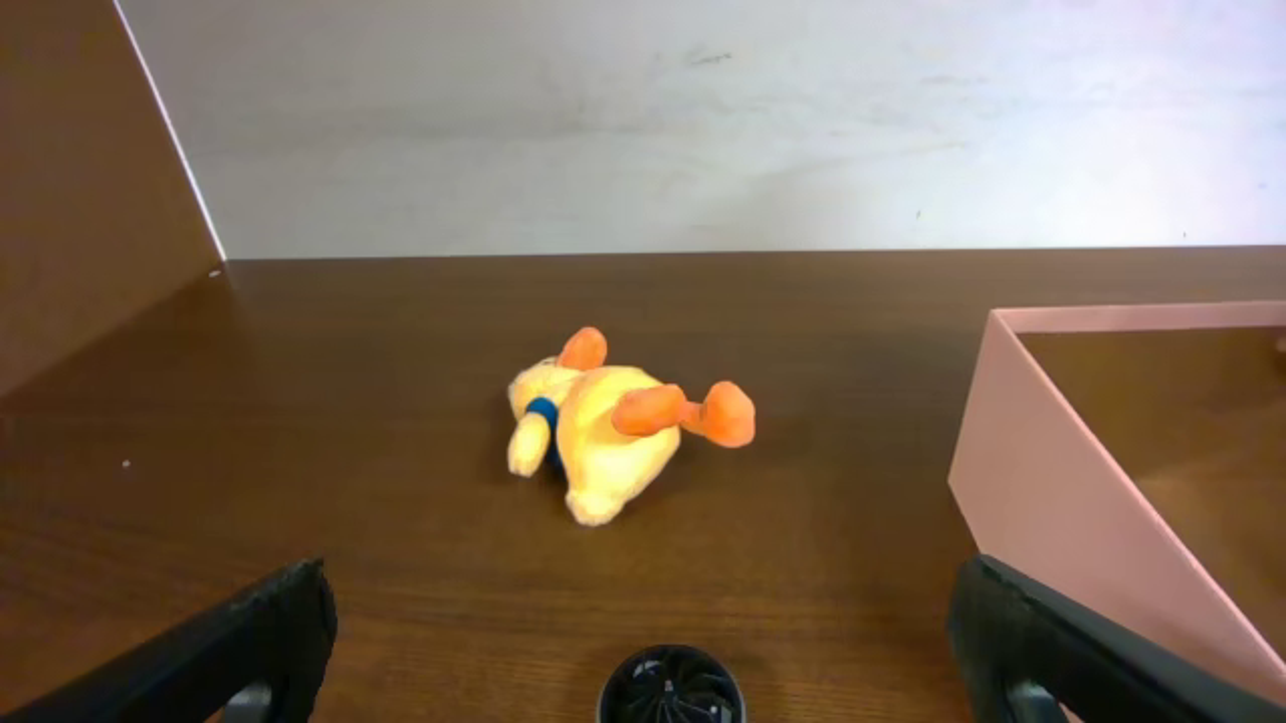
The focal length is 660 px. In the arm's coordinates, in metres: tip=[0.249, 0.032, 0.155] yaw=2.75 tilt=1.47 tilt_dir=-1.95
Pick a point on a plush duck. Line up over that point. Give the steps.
Plush duck: at (599, 414)
Spot straight below the gripper: below the image
Error right in the image: about -0.029 m
Error up in the image: about 0.194 m
Image right, in the arm's axes = (cos(yaw), sin(yaw)) = (cos(2.75), sin(2.75)) = (-0.924, 0.382)
Image up, in the arm's axes = (-sin(yaw), cos(yaw)) = (-0.382, -0.924)
Move = error right * image right + error up * image up = -0.029 * (-0.924, 0.382) + 0.194 * (-0.382, -0.924) = (-0.047, -0.190) m
New position = tip + move = (0.249, 0.032) + (-0.047, -0.190) = (0.202, -0.158) m
Length of the move = sqrt((-0.047)^2 + (-0.190)^2) = 0.196 m
Lined up before the move (within 0.02 m)? 0.196 >= 0.02, so no
